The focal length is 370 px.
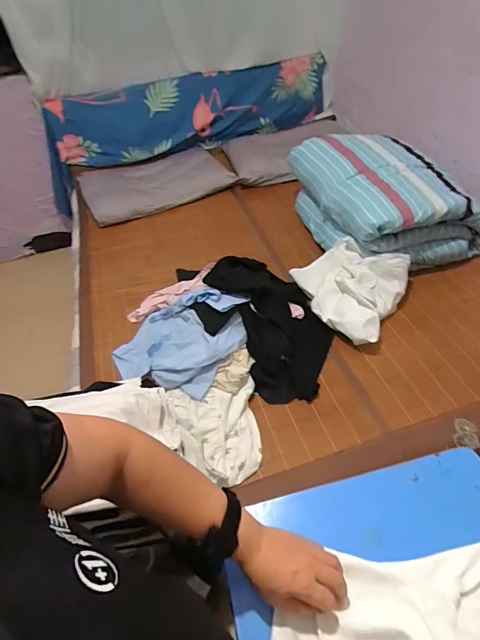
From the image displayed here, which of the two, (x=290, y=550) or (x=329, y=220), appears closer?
(x=290, y=550)

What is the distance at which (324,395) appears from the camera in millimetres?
1058

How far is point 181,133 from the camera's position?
2024 mm

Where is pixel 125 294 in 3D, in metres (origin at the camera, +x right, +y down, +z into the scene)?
(-0.436, -0.097, 1.413)

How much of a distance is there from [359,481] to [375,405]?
522 mm

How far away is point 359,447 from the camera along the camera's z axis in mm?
922

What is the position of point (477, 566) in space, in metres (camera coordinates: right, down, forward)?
(0.292, 0.302, 0.455)

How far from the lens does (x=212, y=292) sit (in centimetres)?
108.1

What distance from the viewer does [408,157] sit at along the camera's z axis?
1378 millimetres

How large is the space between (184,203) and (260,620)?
1.70m

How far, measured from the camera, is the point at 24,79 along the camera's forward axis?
68.10 inches

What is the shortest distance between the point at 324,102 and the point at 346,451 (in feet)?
6.91

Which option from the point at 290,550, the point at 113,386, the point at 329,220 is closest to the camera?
the point at 290,550

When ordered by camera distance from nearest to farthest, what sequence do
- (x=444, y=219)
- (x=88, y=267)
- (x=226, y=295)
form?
1. (x=226, y=295)
2. (x=444, y=219)
3. (x=88, y=267)

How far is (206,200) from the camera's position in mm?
1812

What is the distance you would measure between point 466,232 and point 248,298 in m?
0.84

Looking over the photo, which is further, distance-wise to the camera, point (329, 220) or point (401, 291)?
point (329, 220)

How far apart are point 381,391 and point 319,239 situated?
25.87 inches

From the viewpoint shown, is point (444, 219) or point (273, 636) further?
point (444, 219)

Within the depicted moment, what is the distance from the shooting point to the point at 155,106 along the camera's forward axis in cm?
196.5

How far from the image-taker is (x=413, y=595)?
43.9cm

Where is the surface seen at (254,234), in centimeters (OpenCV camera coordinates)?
(6.4, -37.7, 163.9)

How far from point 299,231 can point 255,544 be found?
173.9 cm
